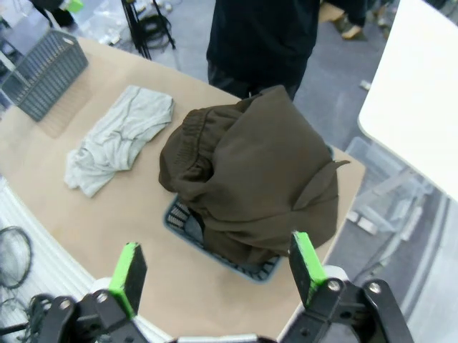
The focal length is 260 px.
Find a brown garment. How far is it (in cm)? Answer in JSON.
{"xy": [250, 179], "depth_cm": 35.6}
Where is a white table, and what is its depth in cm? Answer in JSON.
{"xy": [423, 93], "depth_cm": 69.8}
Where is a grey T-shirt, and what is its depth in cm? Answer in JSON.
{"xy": [118, 139], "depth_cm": 62.8}
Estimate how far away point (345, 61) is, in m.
1.838
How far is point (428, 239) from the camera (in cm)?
136.7
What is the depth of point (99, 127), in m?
0.648
